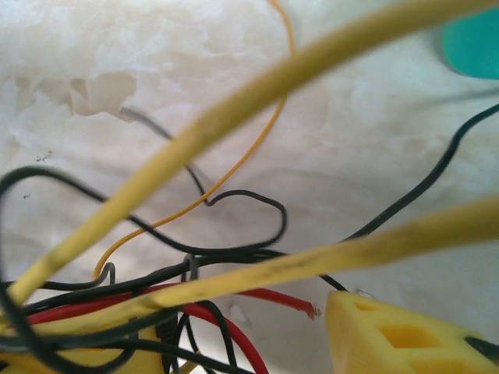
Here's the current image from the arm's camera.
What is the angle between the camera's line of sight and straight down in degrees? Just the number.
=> 16
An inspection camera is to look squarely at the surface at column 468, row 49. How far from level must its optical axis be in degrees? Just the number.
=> 6
